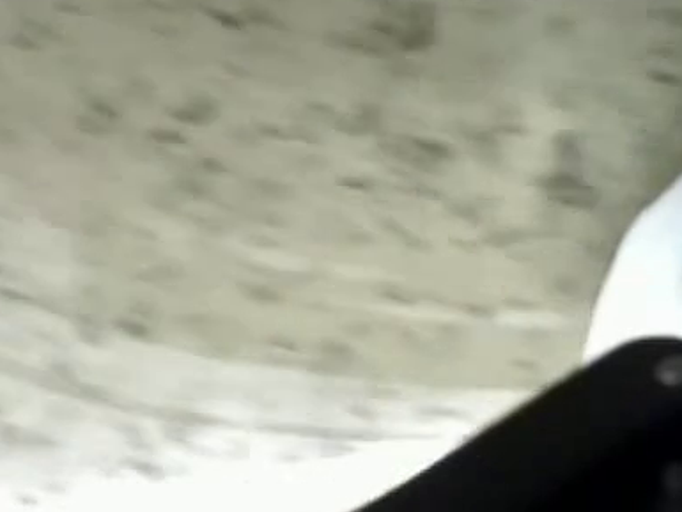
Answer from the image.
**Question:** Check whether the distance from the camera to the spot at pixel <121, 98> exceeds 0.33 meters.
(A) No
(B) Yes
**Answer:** A

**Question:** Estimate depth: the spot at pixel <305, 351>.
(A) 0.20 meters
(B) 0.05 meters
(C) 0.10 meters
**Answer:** A

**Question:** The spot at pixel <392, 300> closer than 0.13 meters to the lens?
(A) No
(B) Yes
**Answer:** A

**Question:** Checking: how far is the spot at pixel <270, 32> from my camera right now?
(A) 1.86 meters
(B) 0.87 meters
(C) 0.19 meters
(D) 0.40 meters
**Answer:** C

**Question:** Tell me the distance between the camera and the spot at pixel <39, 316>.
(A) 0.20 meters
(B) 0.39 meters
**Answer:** A

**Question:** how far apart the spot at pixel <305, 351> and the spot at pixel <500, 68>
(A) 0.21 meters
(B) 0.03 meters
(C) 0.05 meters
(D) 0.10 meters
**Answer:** C

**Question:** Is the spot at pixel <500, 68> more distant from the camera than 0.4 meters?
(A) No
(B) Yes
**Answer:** A

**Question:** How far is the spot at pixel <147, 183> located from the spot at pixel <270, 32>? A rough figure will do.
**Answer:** 0.03 meters.

